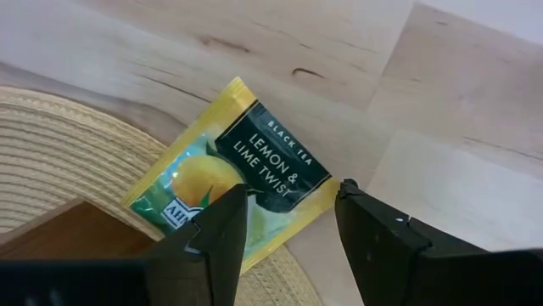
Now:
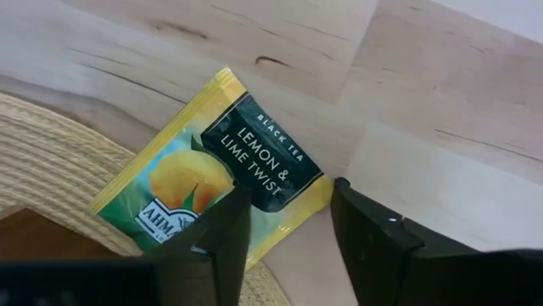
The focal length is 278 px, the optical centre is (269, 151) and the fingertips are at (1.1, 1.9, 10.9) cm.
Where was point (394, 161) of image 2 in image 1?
[420, 164]
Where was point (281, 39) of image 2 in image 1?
[315, 52]
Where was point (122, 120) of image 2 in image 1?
[171, 124]
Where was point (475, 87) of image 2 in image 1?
[500, 96]
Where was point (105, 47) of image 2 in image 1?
[158, 59]
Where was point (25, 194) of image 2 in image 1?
[85, 188]
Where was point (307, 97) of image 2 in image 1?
[338, 105]
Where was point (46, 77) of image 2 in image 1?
[107, 87]
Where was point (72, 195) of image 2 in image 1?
[124, 191]
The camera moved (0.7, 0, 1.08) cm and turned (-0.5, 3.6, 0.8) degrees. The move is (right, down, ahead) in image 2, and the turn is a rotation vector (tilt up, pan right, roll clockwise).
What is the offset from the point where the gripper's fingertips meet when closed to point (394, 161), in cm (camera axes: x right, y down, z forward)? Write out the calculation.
Same point in image 1: (420, 164)
Lens distortion: small
Corrected for the turn = (420, 164) rotated by (0.5, -3.6, -0.8) degrees = (398, 159)
Parallax in x = 398 - 394 = 4 px, too small to triangulate
Depth by eye ~ 10.8 cm
Right of the camera = (x - centre x) * depth / focal length = (394 - 269) * 10.8 / 278 = 4.9 cm
Down from the camera = (y - centre y) * depth / focal length = (161 - 151) * 10.8 / 278 = 0.4 cm
Offset = (right, down, depth) - fingertips = (4.9, 0.4, 10.8) - (1.1, 1.9, 10.9) = (3.8, -1.5, -0.1) cm
Would closing now pinch that exact spot? maybe
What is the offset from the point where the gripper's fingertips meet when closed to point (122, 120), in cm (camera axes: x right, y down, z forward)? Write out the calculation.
Same point in image 1: (171, 124)
Lens distortion: small
Corrected for the turn = (171, 124) rotated by (0.5, -3.6, -0.8) degrees = (150, 122)
Parallax in x = 150 - 122 = 28 px
Pixels from centre = 150 - 269 = -119 px
Depth = (focal length * move right - pixels from centre * move ahead) / parallax = (278 * 0.7 - (-119) * 1.08) / 28 = (194.6 - (-128.52)) / 28 = 323.12 / 28 = 11.5 cm
Right of the camera = (x - centre x) * depth / focal length = (122 - 269) * 11.5 / 278 = -6.1 cm
Down from the camera = (y - centre y) * depth / focal length = (120 - 151) * 11.5 / 278 = -1.3 cm
Offset = (right, down, depth) - fingertips = (-6.1, -1.3, 11.5) - (1.1, 1.9, 10.9) = (-7.2, -3.2, 0.6) cm
Would closing now pinch that exact spot? no
